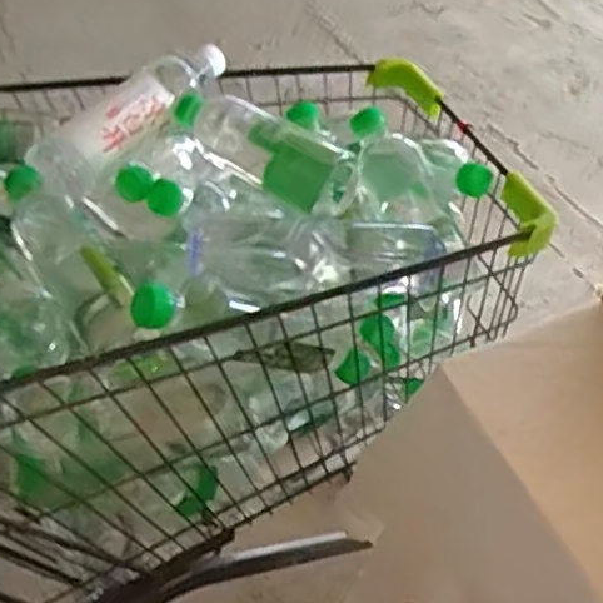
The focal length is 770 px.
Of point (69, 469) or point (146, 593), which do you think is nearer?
point (69, 469)

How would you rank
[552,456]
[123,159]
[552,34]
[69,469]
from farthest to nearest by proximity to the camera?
[552,34]
[123,159]
[69,469]
[552,456]

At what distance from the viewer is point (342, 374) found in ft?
2.268

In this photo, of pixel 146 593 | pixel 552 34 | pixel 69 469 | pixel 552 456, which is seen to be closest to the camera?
pixel 552 456

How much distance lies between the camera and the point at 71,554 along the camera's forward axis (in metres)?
0.710

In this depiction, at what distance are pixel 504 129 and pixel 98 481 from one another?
1.598 metres

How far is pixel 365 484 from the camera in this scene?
773mm

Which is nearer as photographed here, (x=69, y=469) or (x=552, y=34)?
(x=69, y=469)

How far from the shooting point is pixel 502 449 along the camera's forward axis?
0.532m

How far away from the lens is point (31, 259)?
26.60 inches

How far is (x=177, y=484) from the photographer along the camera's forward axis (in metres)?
0.698

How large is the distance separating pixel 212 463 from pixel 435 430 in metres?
0.220

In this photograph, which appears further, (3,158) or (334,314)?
(3,158)

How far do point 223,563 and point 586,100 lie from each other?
1.635 m

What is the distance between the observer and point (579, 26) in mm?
2323

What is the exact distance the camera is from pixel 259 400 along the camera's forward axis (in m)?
0.760

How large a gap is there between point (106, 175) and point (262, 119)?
0.512 ft

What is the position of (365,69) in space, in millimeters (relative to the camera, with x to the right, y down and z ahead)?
(70, -254, 846)

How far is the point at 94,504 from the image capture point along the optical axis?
2.217ft

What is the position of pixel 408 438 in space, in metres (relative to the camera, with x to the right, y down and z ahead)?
(0.091, 0.117, 0.659)

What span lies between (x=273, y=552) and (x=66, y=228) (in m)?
0.441

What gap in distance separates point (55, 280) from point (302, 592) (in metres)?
0.740

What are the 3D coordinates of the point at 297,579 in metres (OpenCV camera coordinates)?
(-0.007, 0.443, 1.228)
